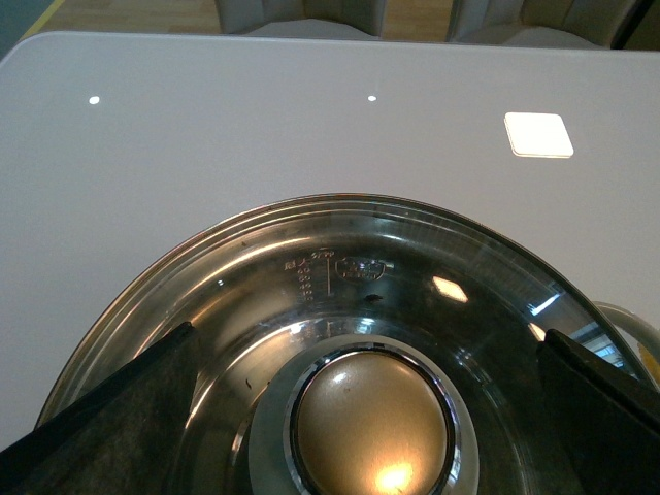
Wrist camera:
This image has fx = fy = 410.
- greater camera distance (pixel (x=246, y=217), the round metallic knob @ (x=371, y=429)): pixel (x=246, y=217)
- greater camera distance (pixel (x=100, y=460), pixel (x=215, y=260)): pixel (x=215, y=260)
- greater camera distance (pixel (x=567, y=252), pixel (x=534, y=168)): pixel (x=534, y=168)
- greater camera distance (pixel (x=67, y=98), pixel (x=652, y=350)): pixel (x=67, y=98)
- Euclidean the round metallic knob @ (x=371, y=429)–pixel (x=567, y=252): 34 centimetres
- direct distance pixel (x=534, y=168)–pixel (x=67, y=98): 56 centimetres
